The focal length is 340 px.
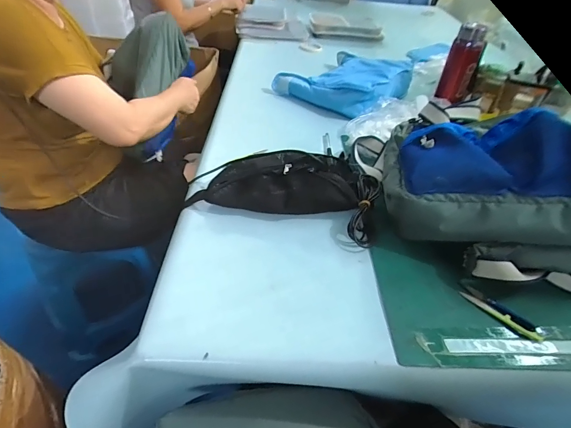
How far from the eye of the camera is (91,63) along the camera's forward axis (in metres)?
0.844

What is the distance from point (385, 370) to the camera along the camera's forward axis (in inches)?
17.13

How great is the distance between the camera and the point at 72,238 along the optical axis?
79.5cm

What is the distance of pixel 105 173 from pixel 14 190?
18.0cm

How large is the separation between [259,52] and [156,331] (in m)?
1.198

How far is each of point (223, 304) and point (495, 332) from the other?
38.1 cm

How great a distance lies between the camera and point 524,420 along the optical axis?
1.900ft

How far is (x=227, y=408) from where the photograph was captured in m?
0.484

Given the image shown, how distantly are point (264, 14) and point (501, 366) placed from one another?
162.3cm

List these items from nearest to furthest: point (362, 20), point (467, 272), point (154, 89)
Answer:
point (467, 272) → point (154, 89) → point (362, 20)

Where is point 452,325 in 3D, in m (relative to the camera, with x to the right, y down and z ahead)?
(0.237, 0.158, 0.477)

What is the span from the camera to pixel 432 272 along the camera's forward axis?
1.755 feet

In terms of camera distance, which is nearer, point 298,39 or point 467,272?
point 467,272

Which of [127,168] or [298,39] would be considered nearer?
[127,168]

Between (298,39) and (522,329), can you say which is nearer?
(522,329)

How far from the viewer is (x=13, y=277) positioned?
47.76 inches

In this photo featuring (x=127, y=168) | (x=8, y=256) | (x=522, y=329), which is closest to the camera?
(x=522, y=329)

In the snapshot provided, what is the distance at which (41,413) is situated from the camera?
1.837 ft

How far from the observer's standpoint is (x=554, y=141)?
53.2 cm

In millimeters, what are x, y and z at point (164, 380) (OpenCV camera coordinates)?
(-157, 217, 438)

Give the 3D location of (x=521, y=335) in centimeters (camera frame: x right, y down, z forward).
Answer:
(32.7, 16.9, 46.6)

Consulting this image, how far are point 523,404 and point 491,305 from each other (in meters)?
0.185

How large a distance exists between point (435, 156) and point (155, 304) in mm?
480
